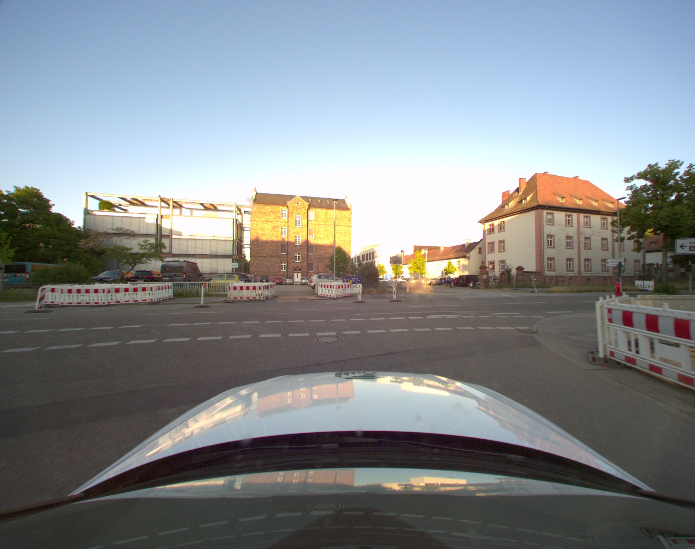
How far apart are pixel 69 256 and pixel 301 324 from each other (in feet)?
179

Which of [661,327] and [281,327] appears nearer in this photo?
[661,327]

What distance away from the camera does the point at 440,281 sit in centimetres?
5002

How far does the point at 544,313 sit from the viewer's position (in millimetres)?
10722

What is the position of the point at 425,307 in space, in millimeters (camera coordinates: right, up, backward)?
(3531, -1672, -12615)

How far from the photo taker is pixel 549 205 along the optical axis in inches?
1447

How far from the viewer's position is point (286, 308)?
41.5 ft

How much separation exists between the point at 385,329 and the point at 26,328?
9935mm

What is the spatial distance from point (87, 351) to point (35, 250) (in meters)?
54.0

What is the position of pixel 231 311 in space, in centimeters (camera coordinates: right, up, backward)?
(-546, -170, -1174)

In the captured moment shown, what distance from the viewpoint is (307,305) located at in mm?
15077

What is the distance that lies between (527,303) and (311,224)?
49.6 metres

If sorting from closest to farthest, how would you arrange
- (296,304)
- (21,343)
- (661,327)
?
(661,327) < (21,343) < (296,304)

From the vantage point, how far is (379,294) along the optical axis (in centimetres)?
2265

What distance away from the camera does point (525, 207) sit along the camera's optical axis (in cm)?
3902

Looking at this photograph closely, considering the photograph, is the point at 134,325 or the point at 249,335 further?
the point at 134,325

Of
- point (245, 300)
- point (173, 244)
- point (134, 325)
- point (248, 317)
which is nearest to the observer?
point (134, 325)

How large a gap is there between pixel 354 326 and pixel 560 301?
15126 mm

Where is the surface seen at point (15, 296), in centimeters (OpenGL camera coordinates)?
(-2172, -150, -1675)

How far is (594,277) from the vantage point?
39.6 meters

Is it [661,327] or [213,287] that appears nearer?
[661,327]

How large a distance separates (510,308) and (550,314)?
6.73ft

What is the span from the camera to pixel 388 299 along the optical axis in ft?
62.0
